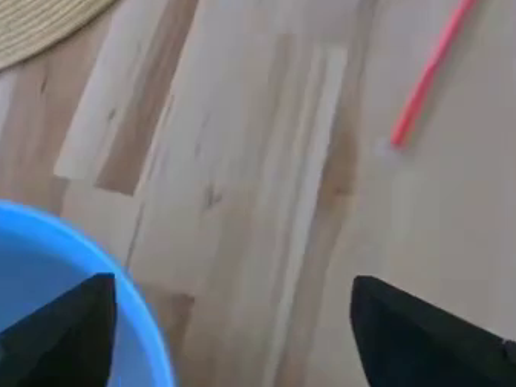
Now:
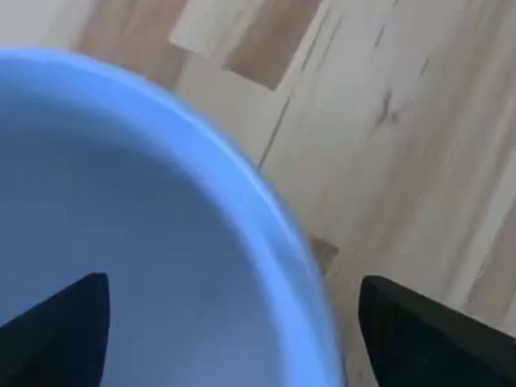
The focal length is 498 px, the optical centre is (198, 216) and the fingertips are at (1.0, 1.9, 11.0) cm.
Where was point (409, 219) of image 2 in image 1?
[240, 268]
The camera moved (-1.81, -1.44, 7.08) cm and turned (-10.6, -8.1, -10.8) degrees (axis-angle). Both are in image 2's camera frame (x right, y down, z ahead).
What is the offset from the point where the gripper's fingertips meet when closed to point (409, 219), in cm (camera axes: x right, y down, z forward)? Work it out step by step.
Same point in image 1: (240, 268)
Lens distortion: small
With the camera's turn undone = (240, 268) rotated by (10.6, 8.1, 10.8) degrees = (310, 190)
Parallax in x = 310 - 409 = -99 px
Pixels from centre = 310 - 198 = 112 px
Depth = (focal length · move right - pixels from centre · move ahead) / parallax = (498 · (-1.81) - 112 · 7.08) / (-99) = (-901.38 - 792.96) / (-99) = -1694.34 / (-99) = 17.1 cm
Right of the camera = (x - centre x) · depth / focal length = (409 - 198) · 17.1 / 498 = 7.2 cm
Down from the camera = (y - centre y) · depth / focal length = (219 - 216) · 17.1 / 498 = 0.1 cm
From the fingertips = (right, down, depth) - fingertips = (7.2, 0.1, 17.1) - (1.0, 1.9, 11.0) = (6.2, -1.8, 6.1) cm
Between the fingers? no
